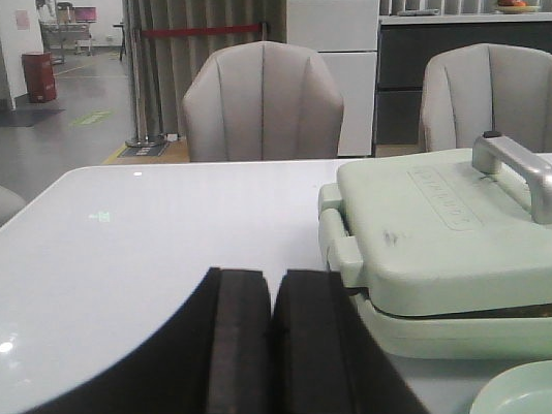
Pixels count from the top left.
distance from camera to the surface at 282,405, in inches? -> 2.9 inches.
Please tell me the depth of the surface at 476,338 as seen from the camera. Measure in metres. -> 0.361 metres.
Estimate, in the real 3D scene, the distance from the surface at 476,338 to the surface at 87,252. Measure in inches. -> 17.2 inches.
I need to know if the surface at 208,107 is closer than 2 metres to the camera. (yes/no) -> Yes.
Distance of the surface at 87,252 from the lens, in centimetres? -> 60.1 centimetres.
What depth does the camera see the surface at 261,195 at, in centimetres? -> 76.1 centimetres.
